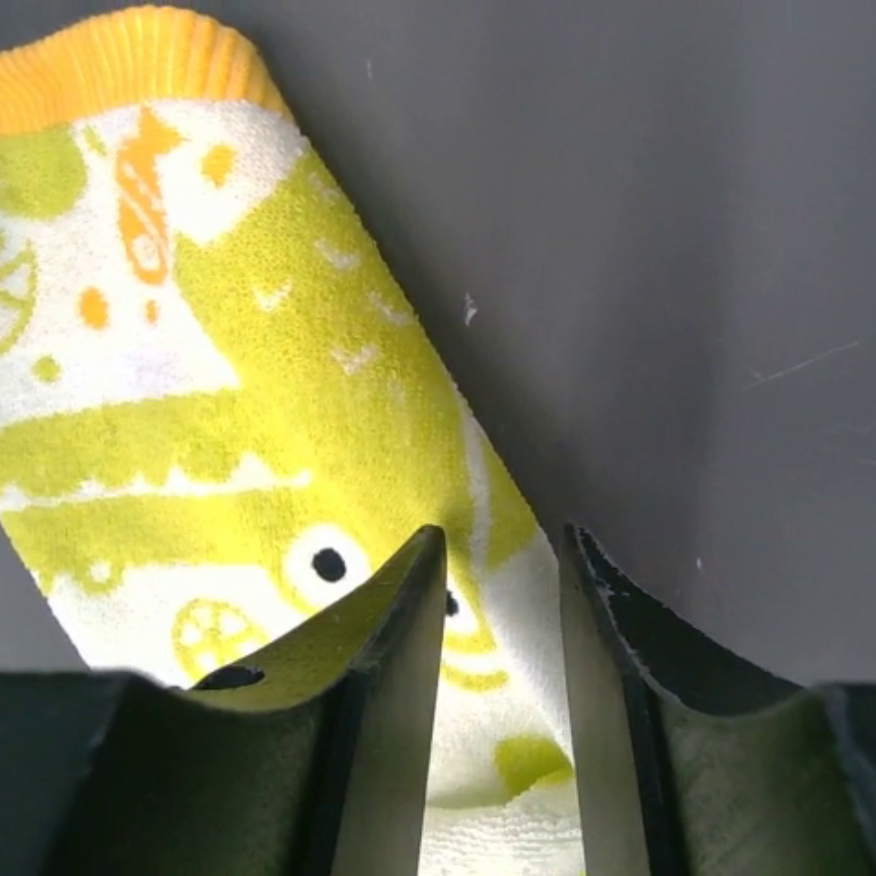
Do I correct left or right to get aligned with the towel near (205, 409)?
left
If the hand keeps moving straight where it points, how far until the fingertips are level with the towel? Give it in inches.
1.7 inches
